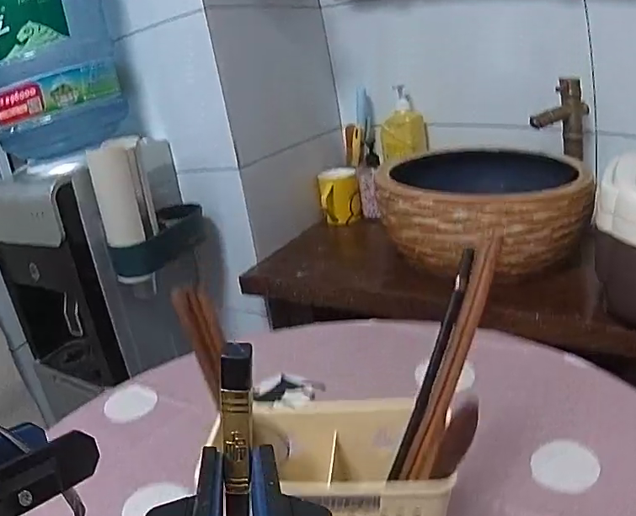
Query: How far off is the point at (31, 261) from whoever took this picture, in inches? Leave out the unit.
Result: 34.3
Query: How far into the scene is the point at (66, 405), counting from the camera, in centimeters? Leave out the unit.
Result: 103.4
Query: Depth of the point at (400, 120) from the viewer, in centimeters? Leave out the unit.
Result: 107.9
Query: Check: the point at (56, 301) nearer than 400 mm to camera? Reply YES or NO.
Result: NO
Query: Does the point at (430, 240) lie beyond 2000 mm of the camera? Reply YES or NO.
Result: NO
